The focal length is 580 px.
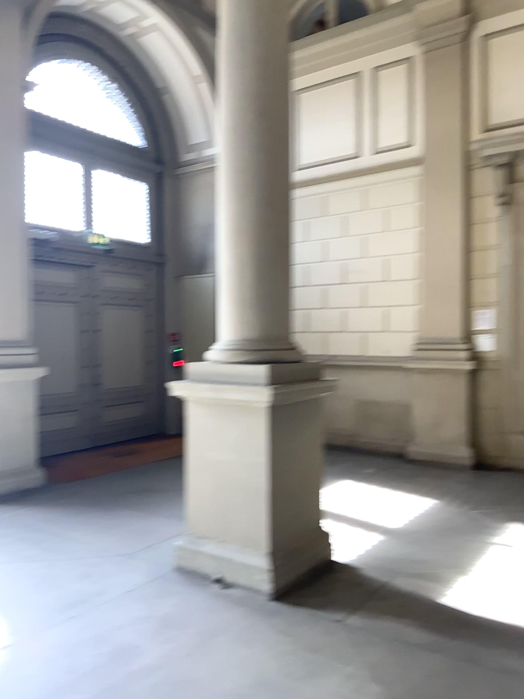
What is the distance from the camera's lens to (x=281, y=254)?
3.95 metres

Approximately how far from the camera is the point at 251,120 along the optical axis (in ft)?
12.9

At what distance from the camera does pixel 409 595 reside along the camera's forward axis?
3.64 metres

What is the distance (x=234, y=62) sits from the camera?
3.98 m

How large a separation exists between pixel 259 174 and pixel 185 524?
2490mm

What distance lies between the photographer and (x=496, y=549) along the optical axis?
4.36 metres

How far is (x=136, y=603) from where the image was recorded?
3525 millimetres

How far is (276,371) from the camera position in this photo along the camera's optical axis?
3.79 meters

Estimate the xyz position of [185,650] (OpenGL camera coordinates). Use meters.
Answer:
(-0.39, -1.59, -3.00)

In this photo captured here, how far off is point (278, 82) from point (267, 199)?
31.7 inches

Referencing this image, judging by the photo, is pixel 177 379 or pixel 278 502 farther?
pixel 177 379

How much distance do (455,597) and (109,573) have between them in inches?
89.3

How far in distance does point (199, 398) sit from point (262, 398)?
0.51 metres

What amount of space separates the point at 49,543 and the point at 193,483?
1.36m

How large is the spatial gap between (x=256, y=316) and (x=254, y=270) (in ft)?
1.03

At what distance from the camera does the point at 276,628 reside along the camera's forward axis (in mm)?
3221

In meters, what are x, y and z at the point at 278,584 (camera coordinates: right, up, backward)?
(0.11, -1.52, -3.66)

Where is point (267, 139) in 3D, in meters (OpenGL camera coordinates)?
(0.04, 1.36, -3.92)

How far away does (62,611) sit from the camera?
3436 millimetres
